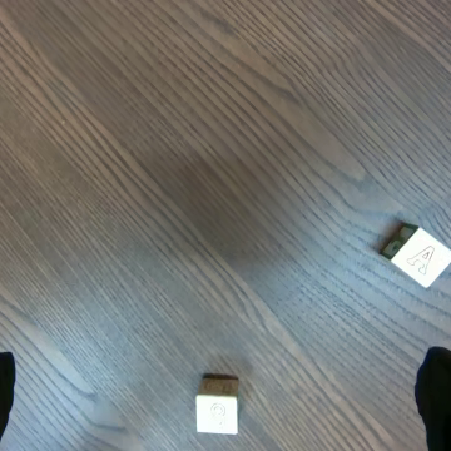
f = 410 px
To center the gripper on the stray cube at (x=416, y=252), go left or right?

Right.

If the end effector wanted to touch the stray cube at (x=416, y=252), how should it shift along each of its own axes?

146mm to the right, 63mm down and 165mm forward.

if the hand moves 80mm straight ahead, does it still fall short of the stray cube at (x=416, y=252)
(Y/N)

Y.

